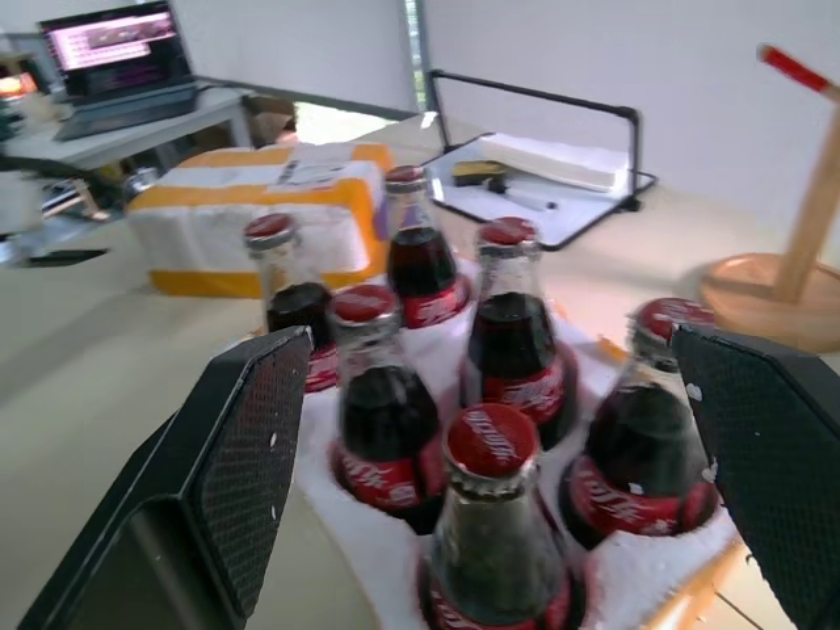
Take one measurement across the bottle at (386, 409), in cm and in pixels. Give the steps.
Real span ≈ 4.1 cm
Edge pixels: (340, 410), (436, 408)
Span in the image = √((436 - 340)² + (410 - 408)²) = 96 px
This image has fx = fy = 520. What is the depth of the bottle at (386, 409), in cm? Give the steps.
Distance = focal length × real span / span in the image = 520 × 4.1 / 96 = 22.2 cm
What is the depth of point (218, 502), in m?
0.063
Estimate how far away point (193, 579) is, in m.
0.063
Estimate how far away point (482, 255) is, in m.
0.230
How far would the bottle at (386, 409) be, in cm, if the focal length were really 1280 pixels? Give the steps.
Distance = focal length × real span / span in the image = 1280 × 4.1 / 96 = 54.7 cm
